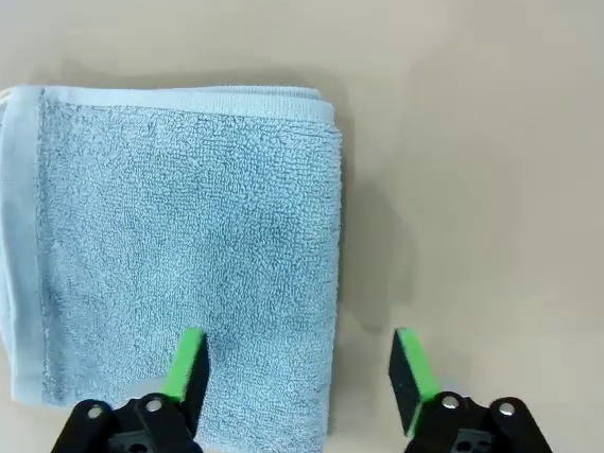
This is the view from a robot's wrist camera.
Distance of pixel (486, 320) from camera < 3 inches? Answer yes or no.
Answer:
No
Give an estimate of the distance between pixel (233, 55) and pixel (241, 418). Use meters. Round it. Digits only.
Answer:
0.16
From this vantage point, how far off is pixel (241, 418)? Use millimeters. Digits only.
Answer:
163
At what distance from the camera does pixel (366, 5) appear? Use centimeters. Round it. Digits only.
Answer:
13
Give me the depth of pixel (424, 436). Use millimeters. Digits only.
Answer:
81
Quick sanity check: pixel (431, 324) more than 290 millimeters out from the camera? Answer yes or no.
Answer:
No
